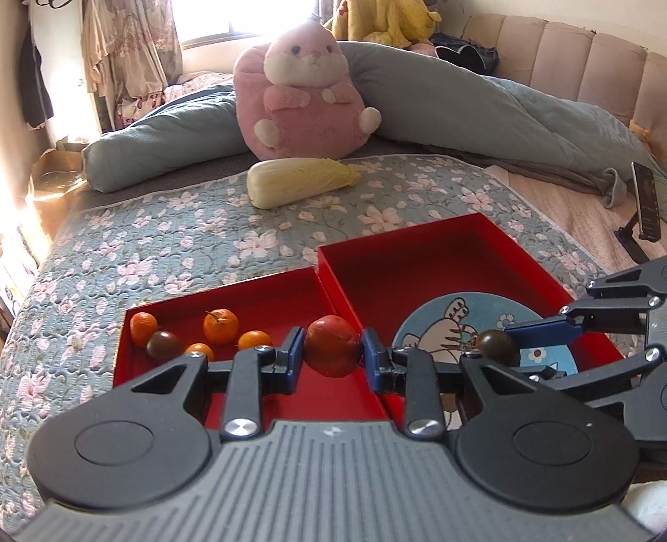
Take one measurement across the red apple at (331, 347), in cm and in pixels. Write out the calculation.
Physical size ≈ 3.1 cm
Edge pixels: (330, 377), (334, 315)
Size in the image = sqrt((334 - 330)^2 + (377 - 315)^2) = 62 px
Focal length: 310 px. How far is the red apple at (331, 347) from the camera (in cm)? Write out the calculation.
Distance from the camera = focal length * physical size / size in the image = 310 * 3.1 / 62 = 15.5 cm
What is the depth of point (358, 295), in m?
0.365
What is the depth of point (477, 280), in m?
0.376
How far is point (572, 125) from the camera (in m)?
0.638
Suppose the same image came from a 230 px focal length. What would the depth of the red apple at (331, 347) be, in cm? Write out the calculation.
Distance from the camera = focal length * physical size / size in the image = 230 * 3.1 / 62 = 11.5 cm
